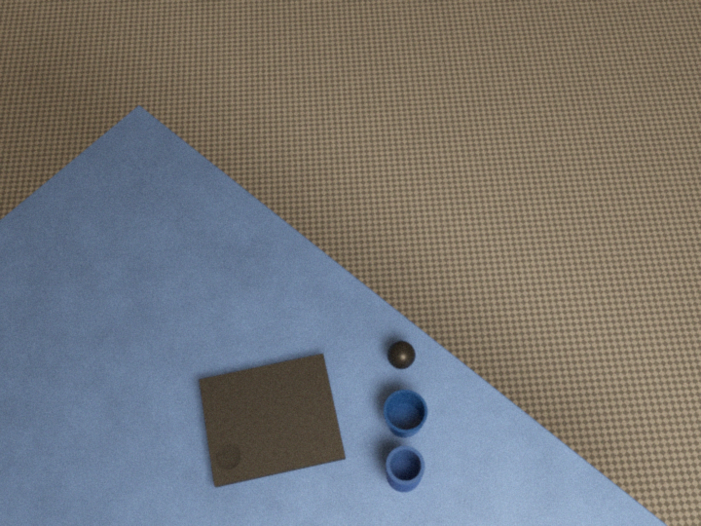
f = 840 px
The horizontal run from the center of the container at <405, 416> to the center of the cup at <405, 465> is 7.4cm.
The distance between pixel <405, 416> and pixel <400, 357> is 7.9cm.
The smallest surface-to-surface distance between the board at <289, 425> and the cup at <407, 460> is 5.5cm.
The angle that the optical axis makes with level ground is 64°.
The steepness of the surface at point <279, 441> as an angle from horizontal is 0°.
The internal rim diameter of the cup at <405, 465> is 3.9cm.
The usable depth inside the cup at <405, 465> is 5.1cm.
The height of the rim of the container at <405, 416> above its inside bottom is 3.8cm.
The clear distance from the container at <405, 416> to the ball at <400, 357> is 3.8cm.
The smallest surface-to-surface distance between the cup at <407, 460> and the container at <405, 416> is 2.1cm.
